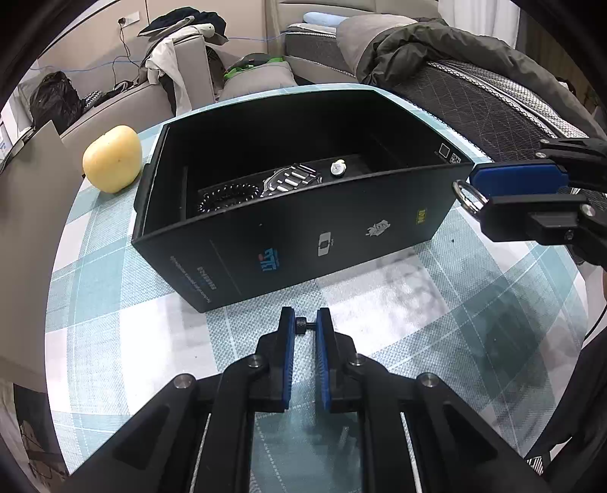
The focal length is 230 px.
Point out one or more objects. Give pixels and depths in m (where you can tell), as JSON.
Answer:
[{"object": "silver ring", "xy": [467, 197]}, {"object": "open black box", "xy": [303, 235], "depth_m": 0.103}, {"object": "steel watch", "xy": [292, 178], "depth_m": 0.164}, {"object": "yellow apple", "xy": [112, 159]}, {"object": "small white earring", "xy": [337, 167], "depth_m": 0.187}, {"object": "black bead bracelet", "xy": [227, 195]}]

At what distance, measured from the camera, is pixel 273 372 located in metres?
0.075

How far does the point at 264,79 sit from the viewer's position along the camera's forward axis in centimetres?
102.1

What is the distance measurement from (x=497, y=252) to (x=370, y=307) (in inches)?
5.46

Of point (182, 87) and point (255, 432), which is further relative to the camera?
point (182, 87)

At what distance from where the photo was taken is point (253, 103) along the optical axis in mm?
141

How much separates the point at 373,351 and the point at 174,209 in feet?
0.461

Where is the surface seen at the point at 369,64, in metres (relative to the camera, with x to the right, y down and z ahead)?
(0.215, -0.628, 0.537)

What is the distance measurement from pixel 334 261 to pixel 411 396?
0.085m

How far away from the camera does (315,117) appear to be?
16.7 cm

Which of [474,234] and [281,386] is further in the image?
[474,234]

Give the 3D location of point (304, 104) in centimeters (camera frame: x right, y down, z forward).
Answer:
(0.1, -12.1, 15.5)

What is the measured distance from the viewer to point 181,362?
0.113m

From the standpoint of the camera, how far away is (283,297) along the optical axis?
0.136 metres

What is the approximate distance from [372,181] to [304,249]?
0.045m

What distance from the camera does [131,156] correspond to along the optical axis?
0.179m

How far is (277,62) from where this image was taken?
1.089 meters

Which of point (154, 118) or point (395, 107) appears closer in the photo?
point (395, 107)
